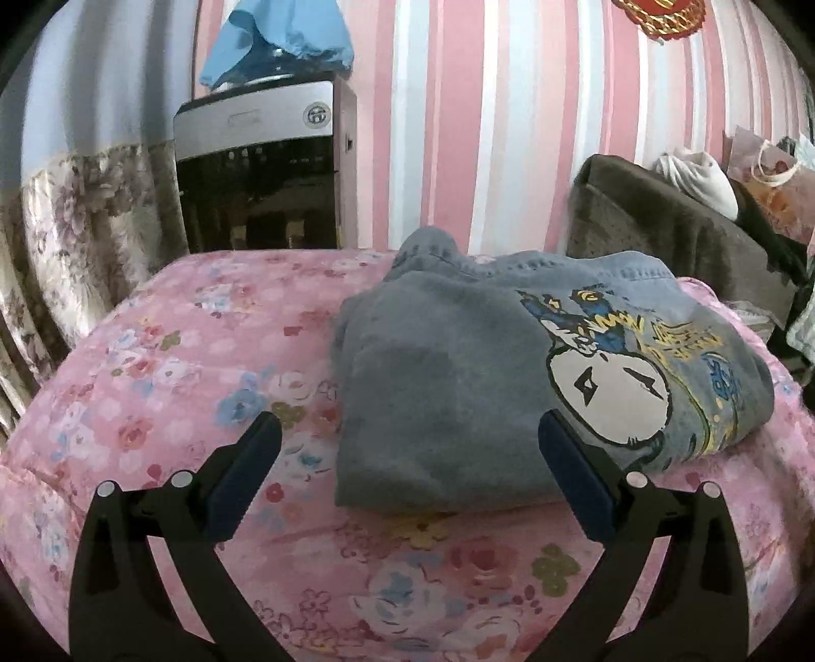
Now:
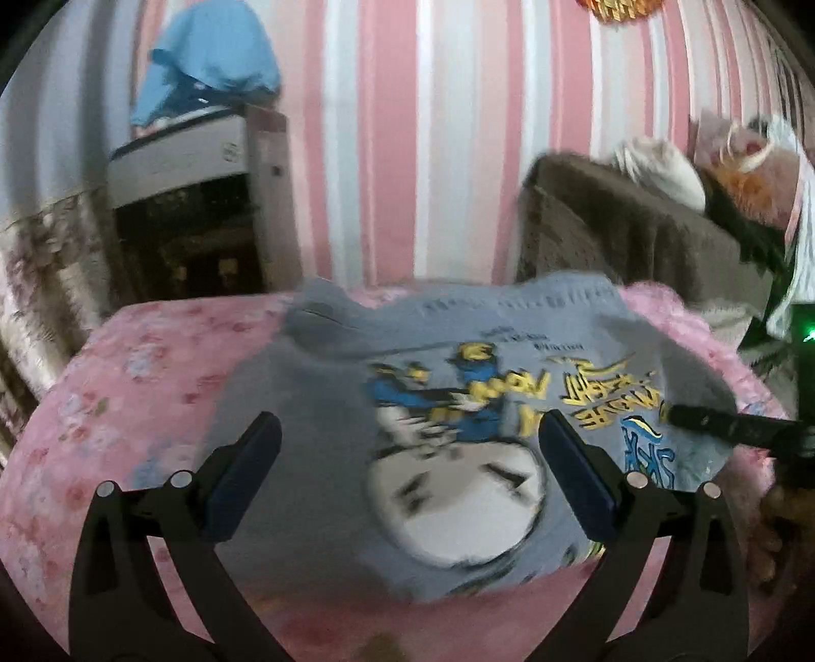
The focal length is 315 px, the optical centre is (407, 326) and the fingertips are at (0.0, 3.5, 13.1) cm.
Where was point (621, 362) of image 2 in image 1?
[686, 324]
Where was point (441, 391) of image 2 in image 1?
[576, 316]
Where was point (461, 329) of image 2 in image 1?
[564, 282]
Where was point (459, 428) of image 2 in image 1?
[599, 341]
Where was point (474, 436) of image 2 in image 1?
[611, 348]
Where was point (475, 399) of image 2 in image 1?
[601, 325]
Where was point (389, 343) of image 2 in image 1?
[507, 288]
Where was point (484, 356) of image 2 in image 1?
[596, 299]
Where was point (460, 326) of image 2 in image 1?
[562, 280]
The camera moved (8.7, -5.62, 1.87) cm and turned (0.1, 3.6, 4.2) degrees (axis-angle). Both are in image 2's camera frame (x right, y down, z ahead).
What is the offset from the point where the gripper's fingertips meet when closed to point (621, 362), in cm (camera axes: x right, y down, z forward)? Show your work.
In image 1: (686, 324)
Lens distortion: too large to triangulate
Estimated depth: about 24.4 cm
Right of the camera: about 20.1 cm
Down from the camera: about 3.3 cm
Offset = (right, down, depth) - fingertips = (20.1, 3.3, 24.4) - (0.0, 3.5, 13.1) = (20.1, -0.2, 11.3) cm
Would the fingertips close on that exact spot? no
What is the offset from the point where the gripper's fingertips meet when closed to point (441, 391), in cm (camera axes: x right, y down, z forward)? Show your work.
In image 1: (576, 316)
Lens distortion: too large to triangulate
Estimated depth: about 19.5 cm
Right of the camera = (x - centre x) * depth / focal length = (441 - 407) * 19.5 / 315 = 2.1 cm
Down from the camera = (y - centre y) * depth / focal length = (391 - 326) * 19.5 / 315 = 4.0 cm
Offset = (right, down, depth) - fingertips = (2.1, 4.0, 19.5) - (0.0, 3.5, 13.1) = (2.1, 0.5, 6.4) cm
Would the fingertips close on that exact spot? no
